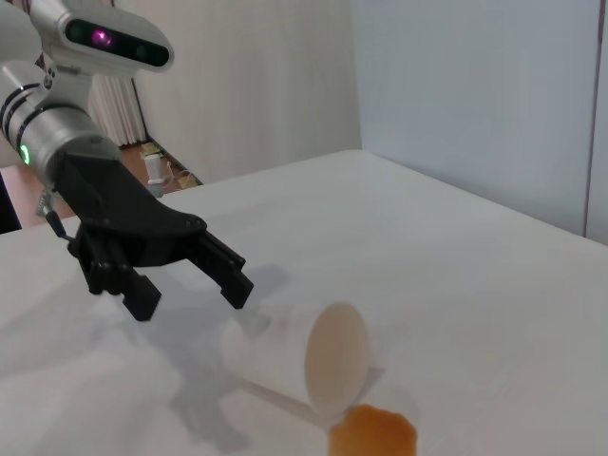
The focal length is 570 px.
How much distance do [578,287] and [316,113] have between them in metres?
0.790

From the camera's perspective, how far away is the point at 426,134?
0.756 meters

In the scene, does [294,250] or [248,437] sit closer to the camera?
[248,437]

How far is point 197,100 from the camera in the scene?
2.037m

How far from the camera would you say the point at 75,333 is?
1.645 ft

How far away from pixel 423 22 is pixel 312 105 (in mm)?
524

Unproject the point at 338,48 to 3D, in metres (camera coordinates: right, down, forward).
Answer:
(0.051, -0.327, 1.044)

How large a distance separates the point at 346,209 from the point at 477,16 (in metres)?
0.256

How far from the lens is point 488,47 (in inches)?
24.08

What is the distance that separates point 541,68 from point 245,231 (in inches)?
13.92

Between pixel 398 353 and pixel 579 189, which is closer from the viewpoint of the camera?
pixel 398 353

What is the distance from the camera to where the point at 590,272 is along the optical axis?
510 millimetres

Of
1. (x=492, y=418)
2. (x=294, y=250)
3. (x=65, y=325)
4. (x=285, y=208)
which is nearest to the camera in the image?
(x=492, y=418)

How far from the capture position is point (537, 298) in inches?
18.92

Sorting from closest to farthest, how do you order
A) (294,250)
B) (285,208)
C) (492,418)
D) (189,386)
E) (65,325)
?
(492,418) < (189,386) < (65,325) < (294,250) < (285,208)

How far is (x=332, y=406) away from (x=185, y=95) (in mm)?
1947

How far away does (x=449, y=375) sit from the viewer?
1.321ft

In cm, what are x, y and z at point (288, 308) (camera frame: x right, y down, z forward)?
(-1.9, 6.7, 49.0)

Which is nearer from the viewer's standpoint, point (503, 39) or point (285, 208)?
point (503, 39)

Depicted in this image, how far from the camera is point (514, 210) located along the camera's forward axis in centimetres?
65.1

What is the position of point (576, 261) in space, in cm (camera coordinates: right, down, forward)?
(24.2, 2.9, 52.8)

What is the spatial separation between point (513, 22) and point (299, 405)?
0.425 m

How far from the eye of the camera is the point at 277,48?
50.65 inches
